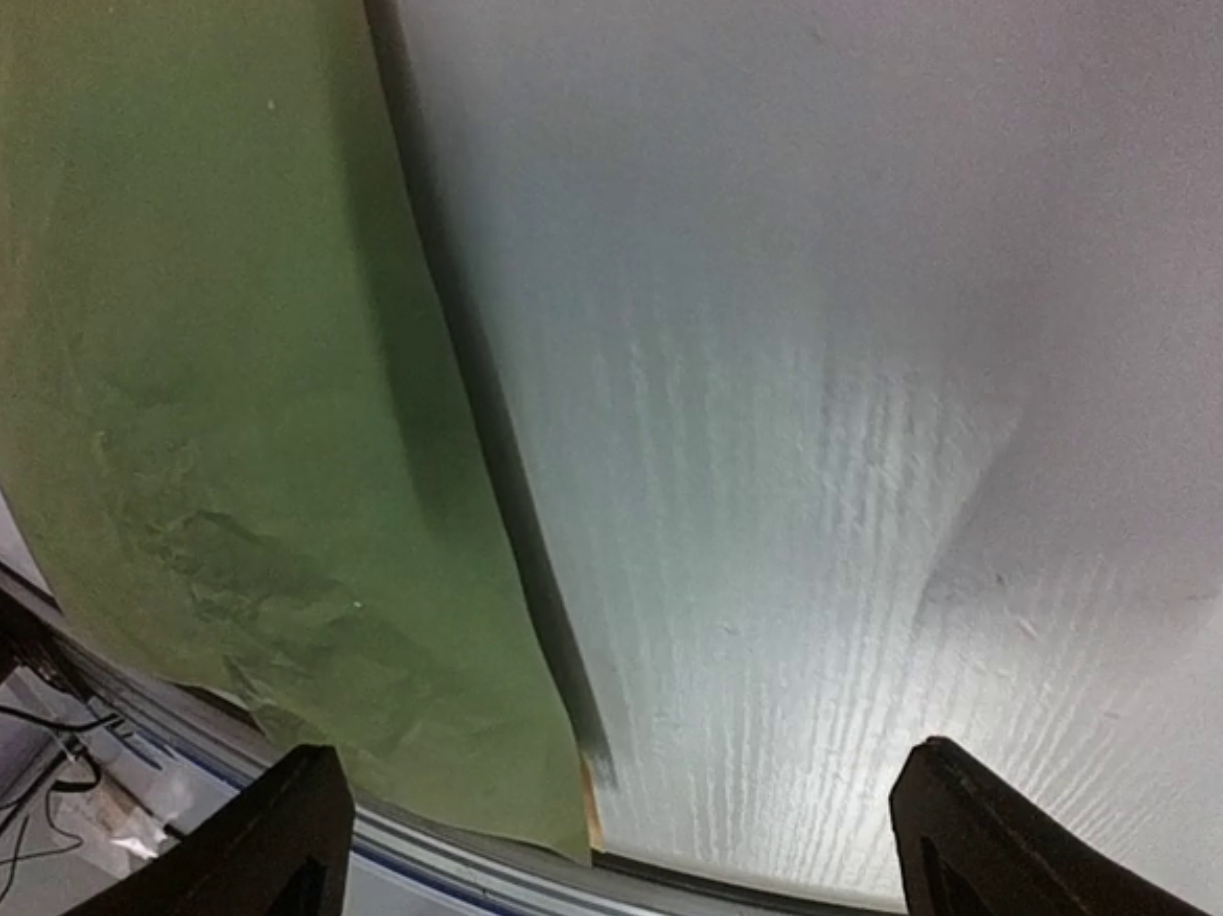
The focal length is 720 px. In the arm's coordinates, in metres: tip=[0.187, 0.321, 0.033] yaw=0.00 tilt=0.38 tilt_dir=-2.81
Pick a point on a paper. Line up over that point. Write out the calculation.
Paper: pixel (220, 421)
Where the gripper would land: (709, 606)
Error right in the image ≈ -0.104 m
Error up in the image ≈ 0.020 m
Image right, in the arm's axes = (cos(yaw), sin(yaw)) = (cos(0.00), sin(0.00)) = (1.000, 0.000)
Image up, in the arm's axes = (-sin(yaw), cos(yaw)) = (0.000, 1.000)
Move = error right × image right + error up × image up = -0.104 × (1.000, 0.000) + 0.020 × (0.000, 1.000) = (-0.104, 0.020) m
Goal = tip + move = (0.187, 0.321) + (-0.104, 0.020) = (0.083, 0.341) m
Length of the move = √((-0.104)² + 0.020²) = 0.106 m
Lined up to begin with (within 0.02 m)? 0.106 ≥ 0.02, so no
